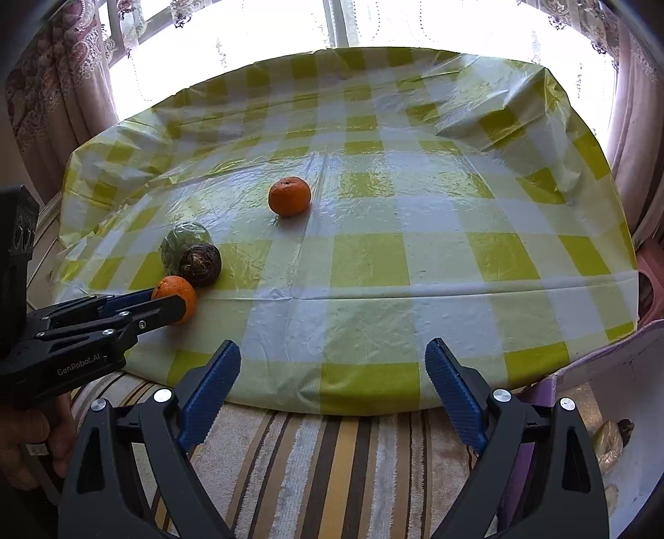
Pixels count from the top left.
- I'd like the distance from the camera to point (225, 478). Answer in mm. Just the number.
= 92
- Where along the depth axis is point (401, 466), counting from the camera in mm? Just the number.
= 106
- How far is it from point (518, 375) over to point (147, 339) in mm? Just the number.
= 275
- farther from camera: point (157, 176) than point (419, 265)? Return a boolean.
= true
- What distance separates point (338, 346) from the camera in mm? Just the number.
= 151
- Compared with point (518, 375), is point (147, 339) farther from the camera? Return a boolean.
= true
